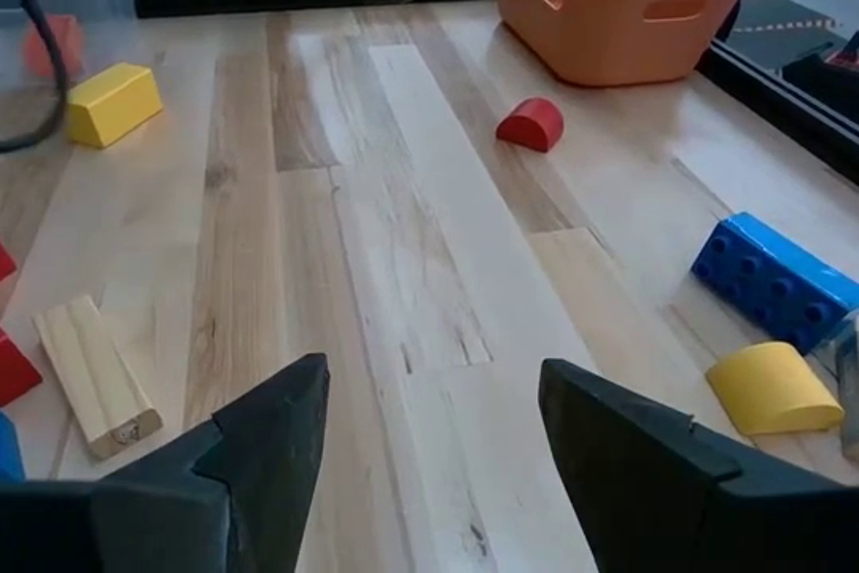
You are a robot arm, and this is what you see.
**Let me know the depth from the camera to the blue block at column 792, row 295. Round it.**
22cm.

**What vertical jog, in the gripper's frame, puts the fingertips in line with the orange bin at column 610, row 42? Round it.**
9cm up.

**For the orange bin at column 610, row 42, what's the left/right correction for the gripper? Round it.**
15cm to the right.

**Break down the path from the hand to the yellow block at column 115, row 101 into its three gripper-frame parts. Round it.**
19cm to the left / 5cm up / 26cm forward.

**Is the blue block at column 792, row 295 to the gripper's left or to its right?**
Right.

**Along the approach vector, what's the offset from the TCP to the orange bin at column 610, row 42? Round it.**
32cm.

